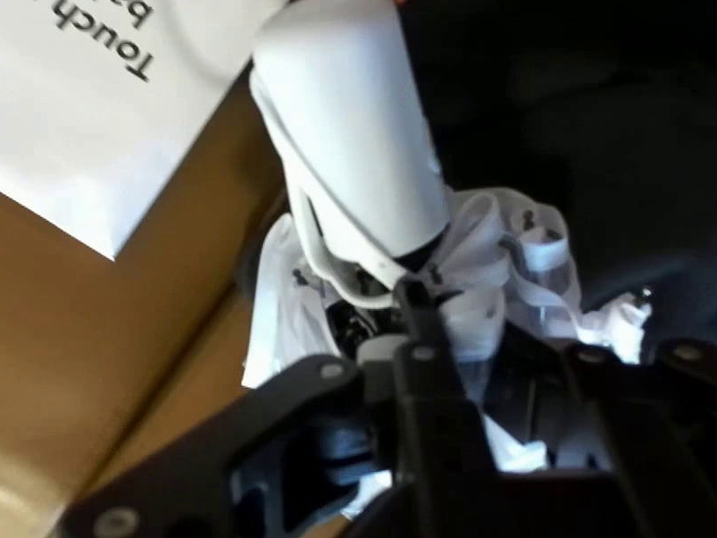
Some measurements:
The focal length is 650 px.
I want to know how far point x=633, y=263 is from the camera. 0.253 m
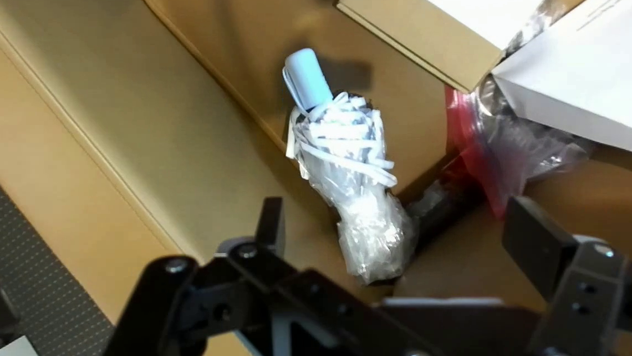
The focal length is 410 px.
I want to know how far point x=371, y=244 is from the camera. 0.459 m
